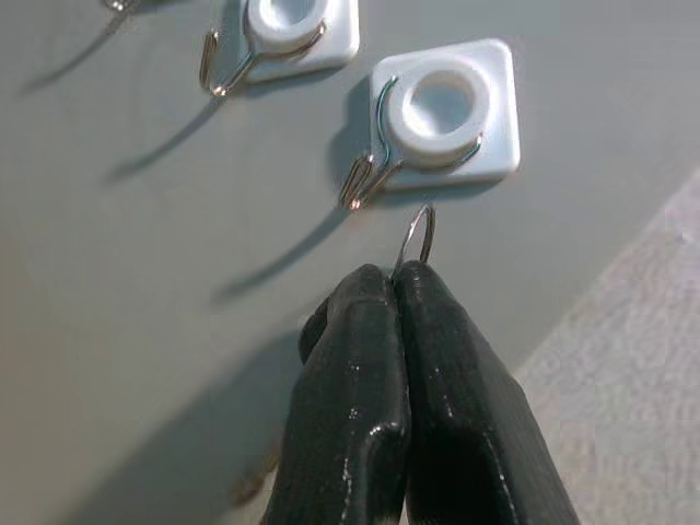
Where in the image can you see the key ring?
[416,236]

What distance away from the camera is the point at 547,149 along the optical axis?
113mm

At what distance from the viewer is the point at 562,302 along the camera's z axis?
0.364ft

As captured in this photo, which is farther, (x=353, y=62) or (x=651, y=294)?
(x=353, y=62)

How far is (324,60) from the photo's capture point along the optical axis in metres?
0.135

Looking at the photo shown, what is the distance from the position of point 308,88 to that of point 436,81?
3.7 cm

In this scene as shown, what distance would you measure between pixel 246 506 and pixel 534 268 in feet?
0.323

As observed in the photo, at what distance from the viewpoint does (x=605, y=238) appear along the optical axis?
11.0 cm

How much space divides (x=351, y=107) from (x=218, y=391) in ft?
0.293

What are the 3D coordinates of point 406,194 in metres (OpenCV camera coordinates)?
(0.015, -0.017, 0.120)

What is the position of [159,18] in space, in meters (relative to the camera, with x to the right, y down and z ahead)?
(-0.065, -0.081, 0.150)

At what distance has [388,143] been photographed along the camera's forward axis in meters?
0.123

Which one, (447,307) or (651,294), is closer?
(447,307)

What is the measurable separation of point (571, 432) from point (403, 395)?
0.234 feet

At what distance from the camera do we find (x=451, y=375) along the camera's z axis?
0.199ft

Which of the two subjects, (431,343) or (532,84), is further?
(532,84)

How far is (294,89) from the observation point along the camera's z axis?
132 millimetres

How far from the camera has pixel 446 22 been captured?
123mm
